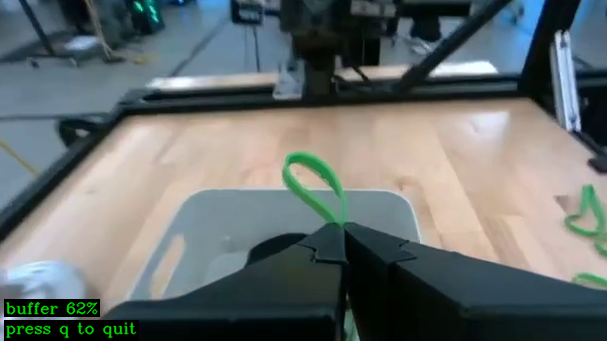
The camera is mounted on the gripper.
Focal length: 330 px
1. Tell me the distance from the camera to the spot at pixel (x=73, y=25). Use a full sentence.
Looking through the camera, the spot at pixel (x=73, y=25) is about 3.477 m away.
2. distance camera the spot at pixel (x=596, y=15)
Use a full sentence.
The photo places the spot at pixel (x=596, y=15) at a depth of 3.139 m.
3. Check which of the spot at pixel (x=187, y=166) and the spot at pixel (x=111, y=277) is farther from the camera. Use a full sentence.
For the spot at pixel (x=187, y=166) versus the spot at pixel (x=111, y=277), the deeper object is the spot at pixel (x=187, y=166).
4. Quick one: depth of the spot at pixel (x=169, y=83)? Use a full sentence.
Seen from the camera, the spot at pixel (x=169, y=83) lies at a depth of 0.699 m.
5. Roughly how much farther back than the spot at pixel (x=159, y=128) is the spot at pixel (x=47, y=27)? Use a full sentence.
The offset in depth of the spot at pixel (x=47, y=27) relative to the spot at pixel (x=159, y=128) is 2.897 m.
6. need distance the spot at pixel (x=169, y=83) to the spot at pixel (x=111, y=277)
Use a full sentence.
Measured in 3D, the distance from the spot at pixel (x=169, y=83) to the spot at pixel (x=111, y=277) is 0.479 m.
